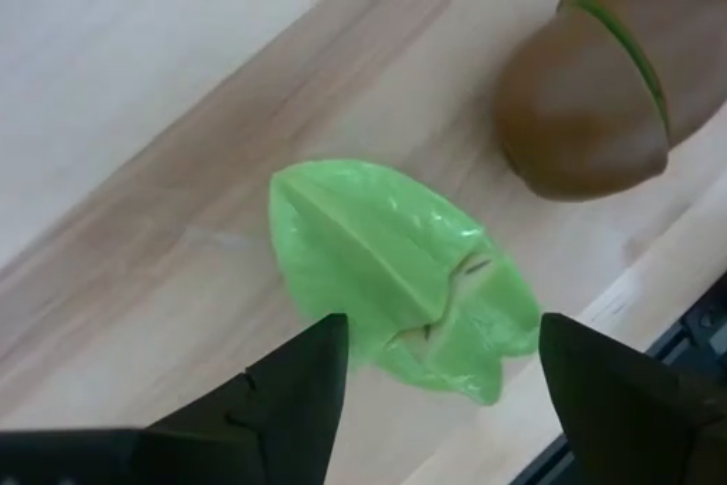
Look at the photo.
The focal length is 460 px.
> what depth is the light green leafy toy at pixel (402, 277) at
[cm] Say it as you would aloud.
eleven centimetres
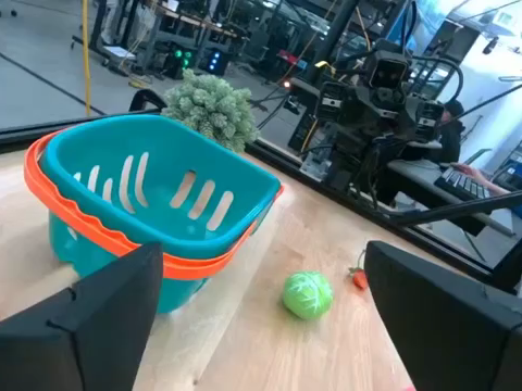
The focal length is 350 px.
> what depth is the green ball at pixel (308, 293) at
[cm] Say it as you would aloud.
thirty-four centimetres
